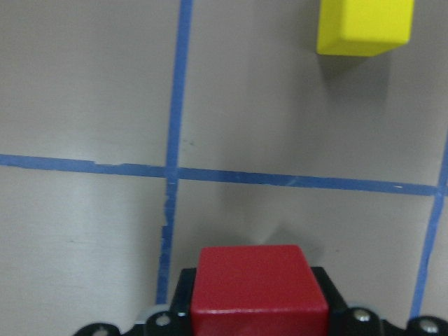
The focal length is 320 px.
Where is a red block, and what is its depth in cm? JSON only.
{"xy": [254, 290], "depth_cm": 13.4}
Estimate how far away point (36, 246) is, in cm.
27.1
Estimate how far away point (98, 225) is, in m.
0.27
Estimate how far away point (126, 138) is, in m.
0.27
